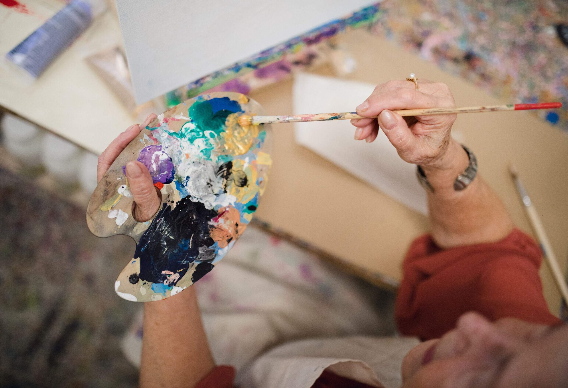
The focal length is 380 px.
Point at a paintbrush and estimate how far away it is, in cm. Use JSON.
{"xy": [422, 111], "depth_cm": 34.5}
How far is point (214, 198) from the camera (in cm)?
39.8
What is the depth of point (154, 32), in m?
0.377
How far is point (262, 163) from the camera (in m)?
0.421
